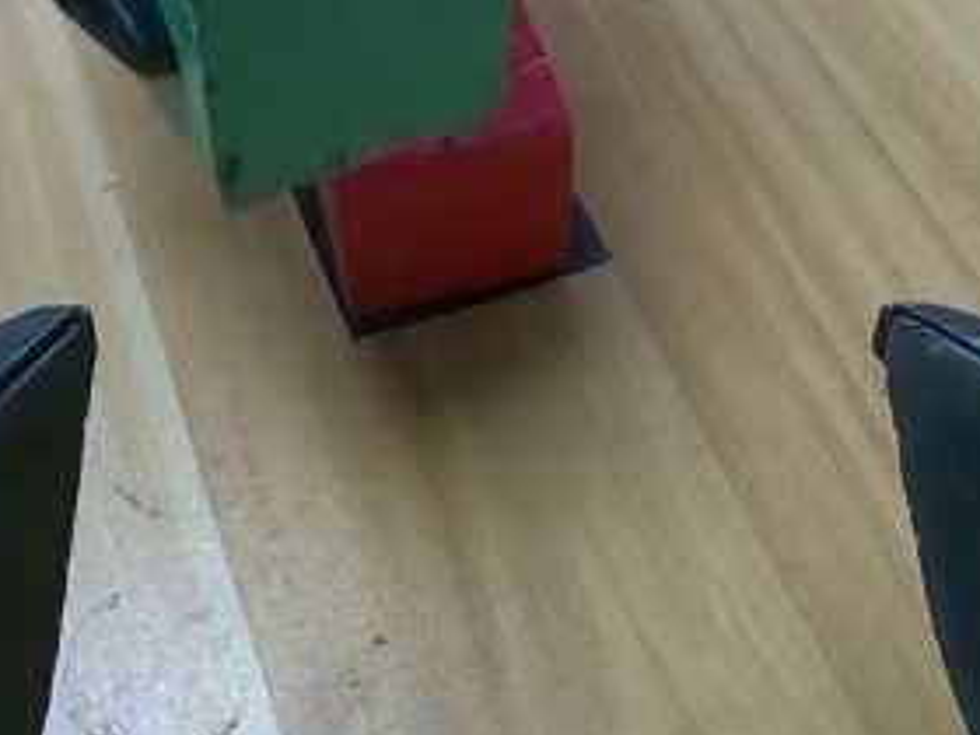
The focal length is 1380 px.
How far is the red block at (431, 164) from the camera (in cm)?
21.8
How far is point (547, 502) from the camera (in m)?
0.221
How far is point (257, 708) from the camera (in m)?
0.205
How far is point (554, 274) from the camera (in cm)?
24.5
